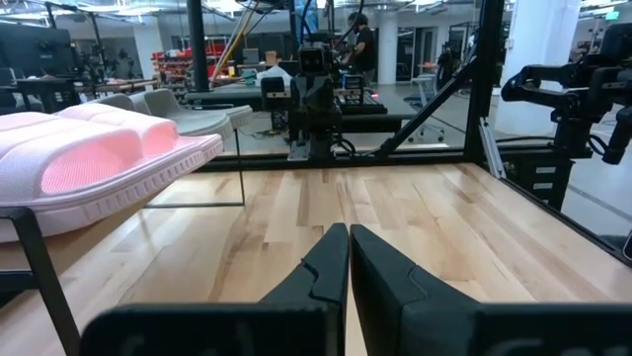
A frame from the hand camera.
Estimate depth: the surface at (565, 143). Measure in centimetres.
Around 83.4 cm
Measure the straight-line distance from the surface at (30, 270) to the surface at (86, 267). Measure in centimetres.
Around 37.1 cm
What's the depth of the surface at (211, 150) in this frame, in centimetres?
Around 32.0 cm
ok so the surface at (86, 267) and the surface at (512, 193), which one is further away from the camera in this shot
The surface at (512, 193)
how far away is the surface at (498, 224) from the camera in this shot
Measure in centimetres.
Around 55.7 cm
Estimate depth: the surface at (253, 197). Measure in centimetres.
Around 71.2 cm
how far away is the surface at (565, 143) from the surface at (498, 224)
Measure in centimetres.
Around 46.9 cm
